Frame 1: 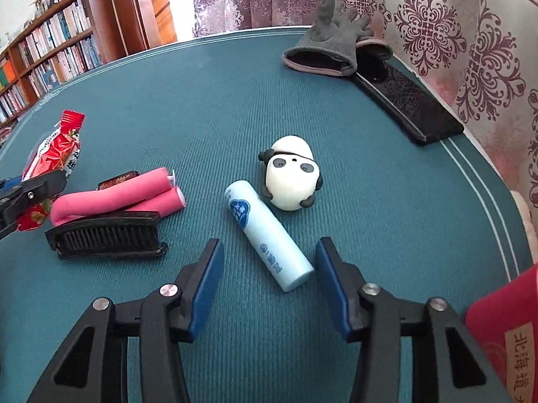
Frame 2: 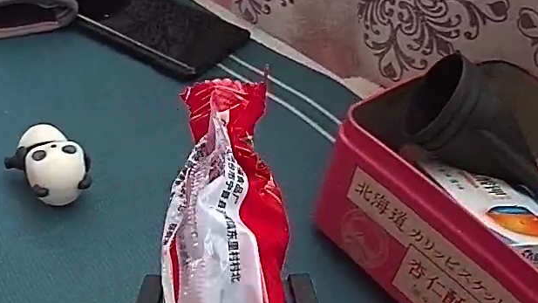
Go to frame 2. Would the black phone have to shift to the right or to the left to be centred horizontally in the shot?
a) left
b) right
b)
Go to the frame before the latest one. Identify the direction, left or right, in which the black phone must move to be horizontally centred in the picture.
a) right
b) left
b)
